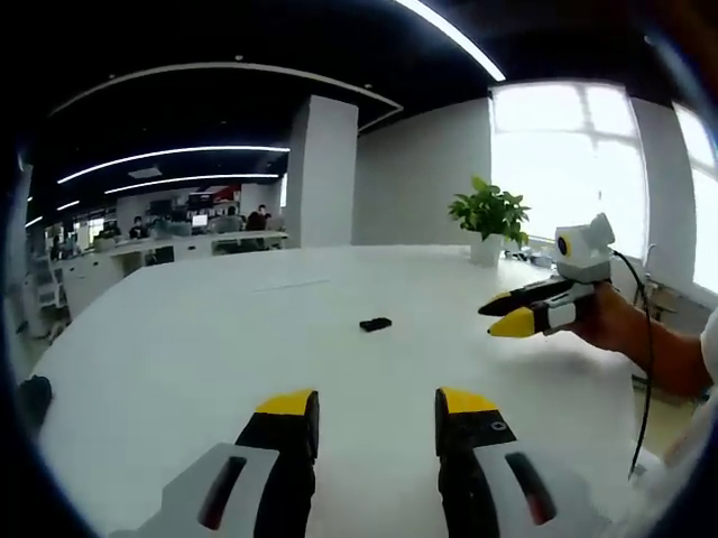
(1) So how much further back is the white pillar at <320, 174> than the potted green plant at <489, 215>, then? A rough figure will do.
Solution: 1.6 m
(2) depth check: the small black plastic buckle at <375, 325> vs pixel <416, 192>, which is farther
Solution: pixel <416, 192>
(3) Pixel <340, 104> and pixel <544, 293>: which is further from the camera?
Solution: pixel <340, 104>
